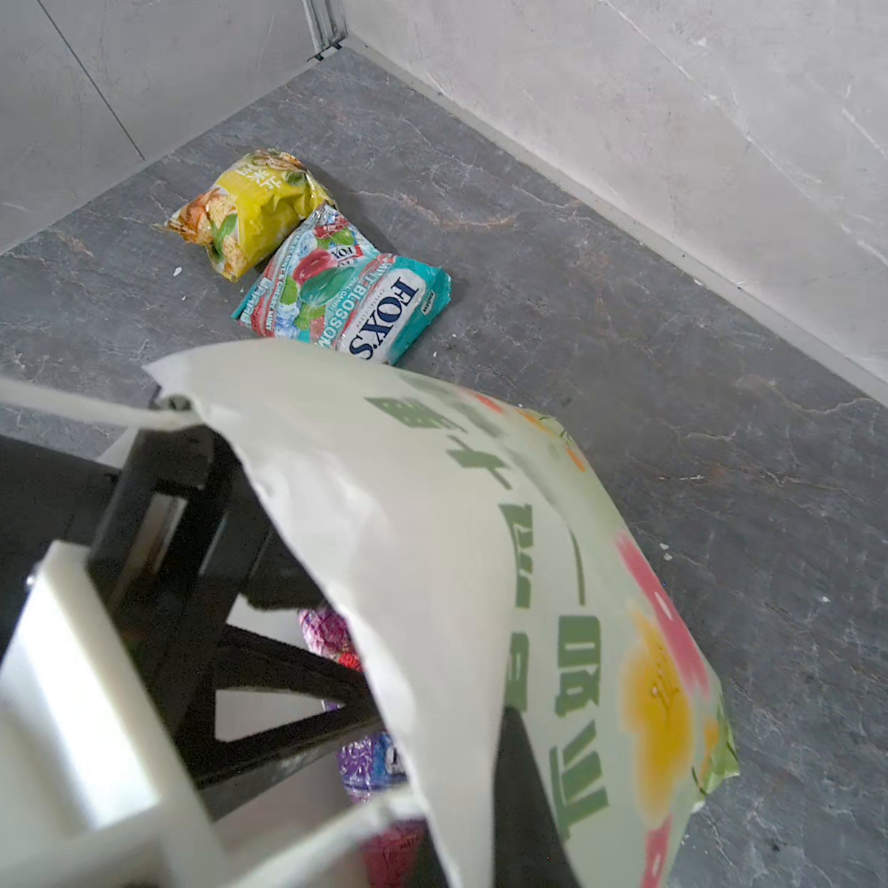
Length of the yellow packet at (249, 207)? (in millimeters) 109 mm
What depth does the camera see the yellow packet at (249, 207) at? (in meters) 0.423 m
